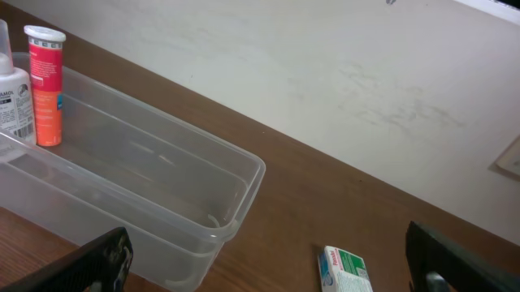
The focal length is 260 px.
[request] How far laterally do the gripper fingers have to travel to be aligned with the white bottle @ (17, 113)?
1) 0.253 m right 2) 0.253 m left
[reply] 2)
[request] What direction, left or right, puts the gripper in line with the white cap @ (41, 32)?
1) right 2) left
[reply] 2)
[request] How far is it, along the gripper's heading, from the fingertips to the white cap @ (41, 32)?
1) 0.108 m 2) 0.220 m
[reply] 2)
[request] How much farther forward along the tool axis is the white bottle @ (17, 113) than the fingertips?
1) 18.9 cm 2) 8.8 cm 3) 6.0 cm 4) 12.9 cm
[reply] 1)
